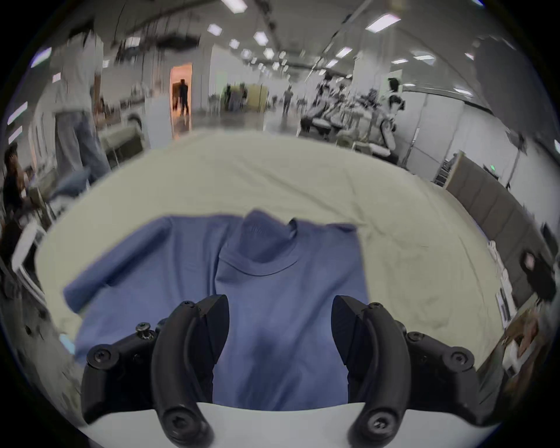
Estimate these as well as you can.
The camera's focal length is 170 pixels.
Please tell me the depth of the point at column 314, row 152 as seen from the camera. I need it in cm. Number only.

52.8

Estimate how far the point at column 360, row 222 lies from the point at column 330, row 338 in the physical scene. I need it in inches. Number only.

8.7

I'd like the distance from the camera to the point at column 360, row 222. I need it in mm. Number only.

297

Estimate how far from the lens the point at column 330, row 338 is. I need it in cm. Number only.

15.0

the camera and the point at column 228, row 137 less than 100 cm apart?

yes

